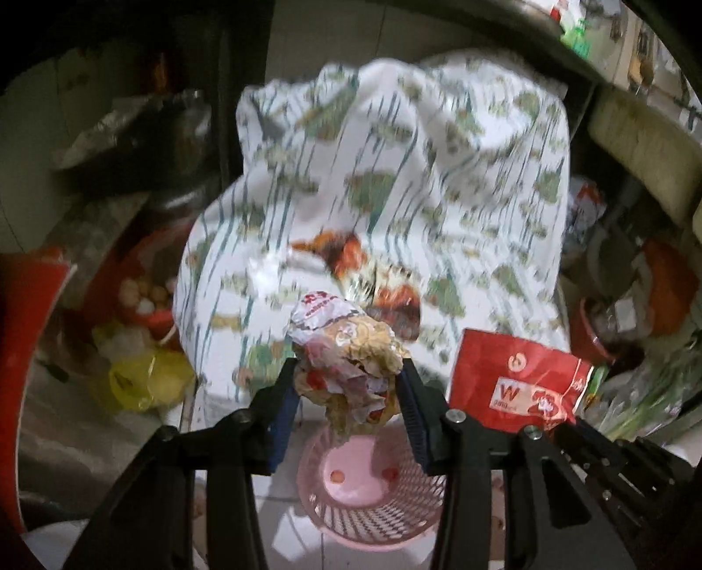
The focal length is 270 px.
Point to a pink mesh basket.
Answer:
(373, 496)

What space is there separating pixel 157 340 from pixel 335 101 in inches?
18.80

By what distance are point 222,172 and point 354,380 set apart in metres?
0.582

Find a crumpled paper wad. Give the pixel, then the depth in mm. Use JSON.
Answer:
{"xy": [347, 351], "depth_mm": 112}

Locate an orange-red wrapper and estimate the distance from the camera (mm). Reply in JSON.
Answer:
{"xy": [373, 272], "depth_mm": 362}

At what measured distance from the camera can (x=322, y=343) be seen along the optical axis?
113 mm

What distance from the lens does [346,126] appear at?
26.7cm

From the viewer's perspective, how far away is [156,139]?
33.9cm

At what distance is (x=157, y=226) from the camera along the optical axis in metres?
0.466

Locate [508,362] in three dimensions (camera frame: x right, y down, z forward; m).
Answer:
(0.108, 0.046, 0.156)

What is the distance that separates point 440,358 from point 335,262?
7.12 inches

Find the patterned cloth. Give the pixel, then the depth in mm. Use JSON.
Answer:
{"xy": [395, 176], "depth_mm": 332}

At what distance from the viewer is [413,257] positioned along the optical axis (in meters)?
0.410

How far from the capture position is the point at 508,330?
35.0 centimetres

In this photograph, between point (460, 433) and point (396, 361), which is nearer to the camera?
point (460, 433)

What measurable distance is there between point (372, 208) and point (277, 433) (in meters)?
0.347

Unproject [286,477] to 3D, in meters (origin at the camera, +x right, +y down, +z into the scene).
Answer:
(-0.129, 0.379, 0.455)

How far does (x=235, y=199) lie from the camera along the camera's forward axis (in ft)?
1.020

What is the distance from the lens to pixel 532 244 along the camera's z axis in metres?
0.481

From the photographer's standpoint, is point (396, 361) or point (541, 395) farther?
point (541, 395)

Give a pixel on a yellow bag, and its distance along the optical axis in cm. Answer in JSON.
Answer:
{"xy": [145, 382], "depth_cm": 32.8}

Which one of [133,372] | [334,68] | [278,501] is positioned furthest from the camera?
[278,501]
